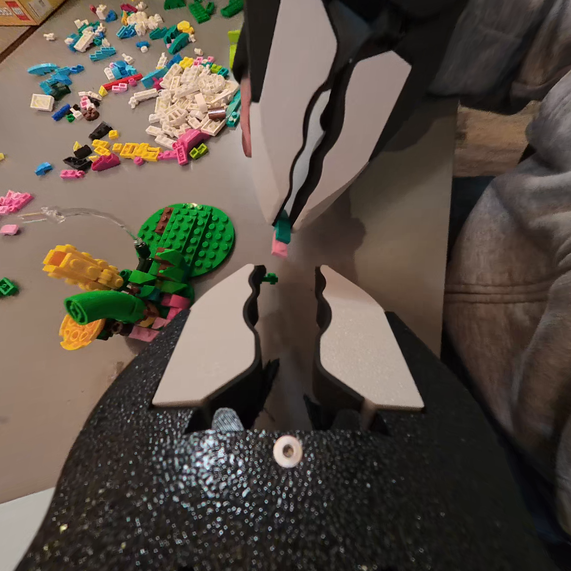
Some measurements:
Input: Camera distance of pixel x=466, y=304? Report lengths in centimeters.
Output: It's about 19.6 centimeters away.
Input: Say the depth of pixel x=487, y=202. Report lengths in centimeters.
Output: 22.1 centimeters or so.
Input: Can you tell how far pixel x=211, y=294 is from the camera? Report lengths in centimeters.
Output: The depth is 10.2 centimeters.
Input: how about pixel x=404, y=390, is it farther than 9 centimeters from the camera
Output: no
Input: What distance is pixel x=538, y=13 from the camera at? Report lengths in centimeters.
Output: Looks like 17.5 centimeters.
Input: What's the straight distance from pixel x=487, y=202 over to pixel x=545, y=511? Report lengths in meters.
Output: roughly 0.275 meters
